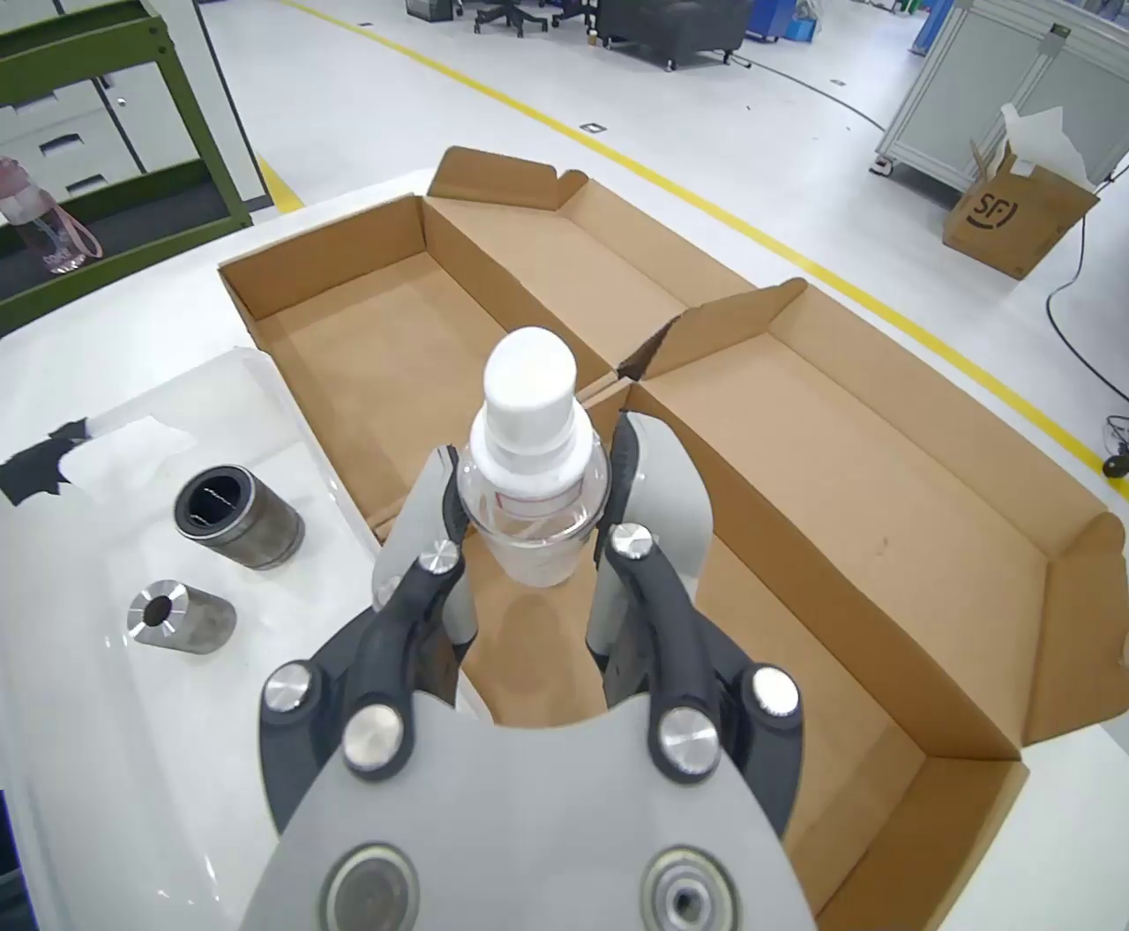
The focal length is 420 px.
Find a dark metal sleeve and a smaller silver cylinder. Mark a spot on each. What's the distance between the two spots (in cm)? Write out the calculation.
Dark metal sleeve: pixel (239, 520), depth ≈ 24.7 cm
Smaller silver cylinder: pixel (181, 617), depth ≈ 23.4 cm
Offset in the image plane ≈ 6.3 cm
Depth offset = 24.7 - 23.4 = 1.3 cm
Total distance = sqrt(offset in the image plane^2 + depth offset^2) = sqrt(6.3^2 + 1.3^2) = 6.4 cm
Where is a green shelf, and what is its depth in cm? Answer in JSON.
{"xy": [187, 115], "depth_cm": 61.4}
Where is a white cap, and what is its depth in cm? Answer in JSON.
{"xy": [529, 414], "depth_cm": 7.8}
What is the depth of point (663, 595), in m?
0.079
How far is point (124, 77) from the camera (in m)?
1.090
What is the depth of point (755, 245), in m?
1.549
